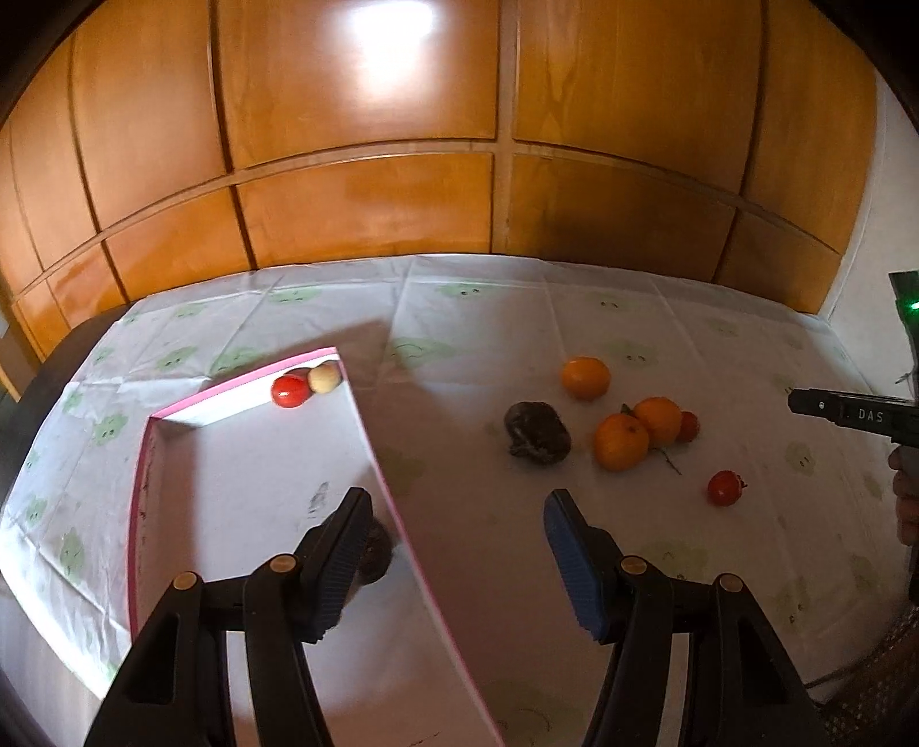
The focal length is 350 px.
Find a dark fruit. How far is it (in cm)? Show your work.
Location: (540, 439)
Edge pixels: (532, 402), (543, 465)
Size in the image = sqrt((543 - 532)^2 + (465 - 402)^2) = 64 px
Physical size ≈ 4.2 cm
Distance = focal length * physical size / size in the image = 350 * 4.2 / 64 = 23.0 cm
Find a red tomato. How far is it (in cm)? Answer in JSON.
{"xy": [725, 486], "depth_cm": 19.3}
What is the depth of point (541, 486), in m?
0.22
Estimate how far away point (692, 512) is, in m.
0.20
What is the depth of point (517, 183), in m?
0.38
